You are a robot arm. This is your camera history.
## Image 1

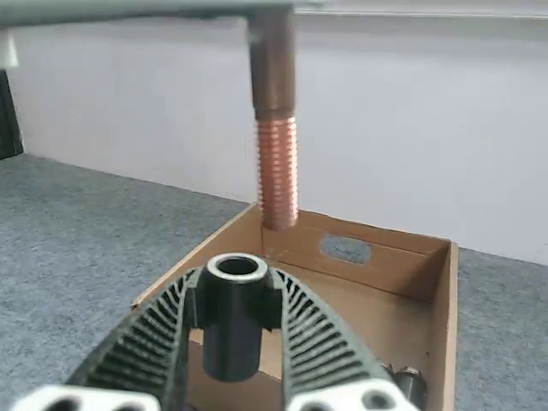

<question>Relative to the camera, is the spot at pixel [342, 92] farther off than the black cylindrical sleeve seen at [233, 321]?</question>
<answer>Yes.</answer>
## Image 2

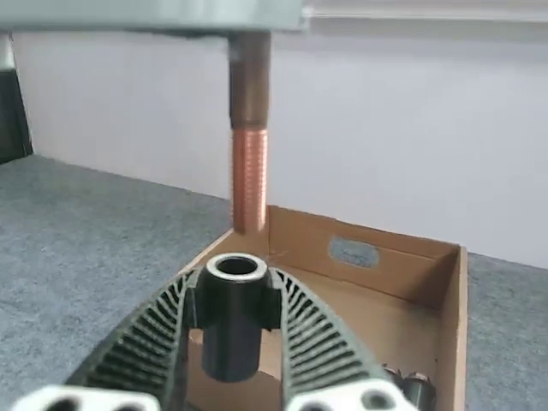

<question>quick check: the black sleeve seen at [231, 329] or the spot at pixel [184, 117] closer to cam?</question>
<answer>The black sleeve seen at [231, 329].</answer>
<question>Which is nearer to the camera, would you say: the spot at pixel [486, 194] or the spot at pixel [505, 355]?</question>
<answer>The spot at pixel [505, 355].</answer>
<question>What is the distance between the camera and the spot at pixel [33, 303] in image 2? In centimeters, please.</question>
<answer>33.6cm.</answer>
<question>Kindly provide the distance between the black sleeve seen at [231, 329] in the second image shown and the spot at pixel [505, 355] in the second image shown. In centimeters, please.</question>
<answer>28.2cm.</answer>
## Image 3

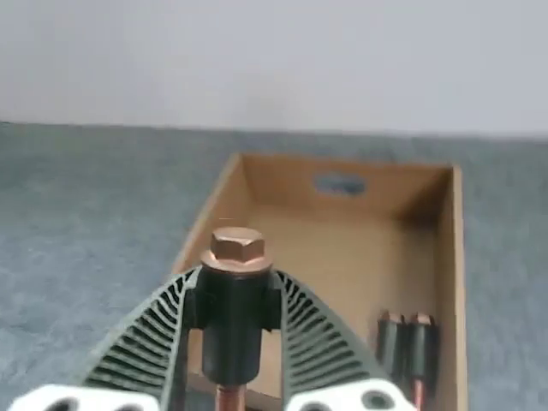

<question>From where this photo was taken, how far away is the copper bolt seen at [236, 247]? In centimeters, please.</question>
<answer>11.3cm.</answer>
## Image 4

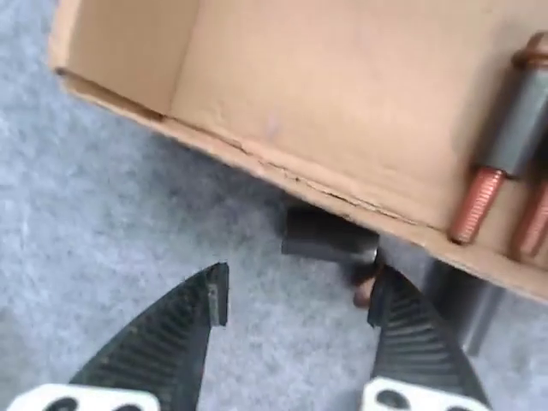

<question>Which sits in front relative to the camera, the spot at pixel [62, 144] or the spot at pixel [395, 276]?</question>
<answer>The spot at pixel [395, 276].</answer>
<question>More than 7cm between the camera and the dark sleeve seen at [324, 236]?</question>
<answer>Yes.</answer>
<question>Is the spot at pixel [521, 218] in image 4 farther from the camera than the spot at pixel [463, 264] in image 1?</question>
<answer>No.</answer>
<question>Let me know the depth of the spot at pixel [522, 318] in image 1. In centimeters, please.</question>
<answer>34.4cm.</answer>
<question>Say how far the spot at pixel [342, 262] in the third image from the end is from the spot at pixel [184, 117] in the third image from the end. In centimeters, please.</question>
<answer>32.2cm.</answer>
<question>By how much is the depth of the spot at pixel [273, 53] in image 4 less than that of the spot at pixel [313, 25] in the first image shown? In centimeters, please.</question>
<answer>30.2cm.</answer>
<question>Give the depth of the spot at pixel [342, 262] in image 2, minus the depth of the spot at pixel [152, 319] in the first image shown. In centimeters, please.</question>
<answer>28.9cm.</answer>
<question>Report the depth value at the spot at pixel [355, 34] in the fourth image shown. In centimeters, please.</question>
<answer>14.5cm.</answer>
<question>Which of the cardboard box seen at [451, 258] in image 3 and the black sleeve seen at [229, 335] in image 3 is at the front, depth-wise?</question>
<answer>The black sleeve.</answer>
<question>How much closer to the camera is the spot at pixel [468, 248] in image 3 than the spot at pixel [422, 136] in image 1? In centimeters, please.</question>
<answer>12.7cm.</answer>
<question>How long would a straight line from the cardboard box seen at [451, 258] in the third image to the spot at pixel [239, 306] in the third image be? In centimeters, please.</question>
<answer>19.2cm.</answer>
